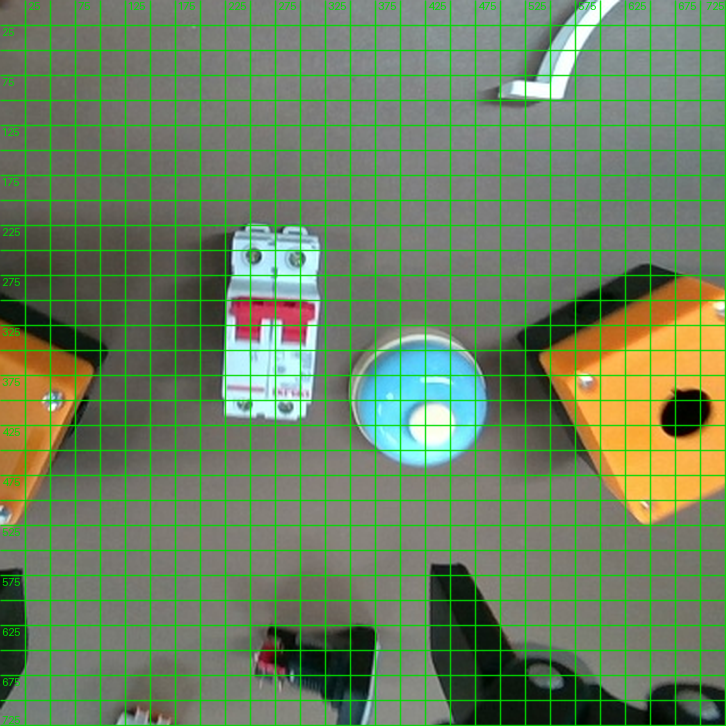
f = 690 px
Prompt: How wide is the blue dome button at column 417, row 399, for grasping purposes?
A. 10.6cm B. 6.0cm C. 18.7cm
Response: B. 6.0cm

